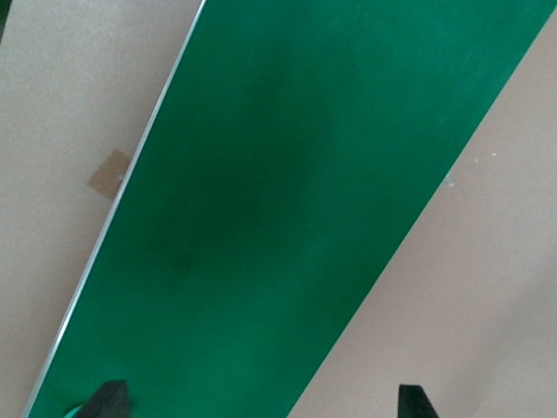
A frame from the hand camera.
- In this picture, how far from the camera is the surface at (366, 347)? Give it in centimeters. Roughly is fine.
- 38 centimeters
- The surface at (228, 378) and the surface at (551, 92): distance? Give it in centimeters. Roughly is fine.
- 30 centimeters
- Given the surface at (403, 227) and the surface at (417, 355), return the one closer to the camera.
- the surface at (403, 227)
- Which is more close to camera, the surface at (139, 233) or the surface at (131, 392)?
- the surface at (139, 233)
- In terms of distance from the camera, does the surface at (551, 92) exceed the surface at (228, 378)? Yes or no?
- yes
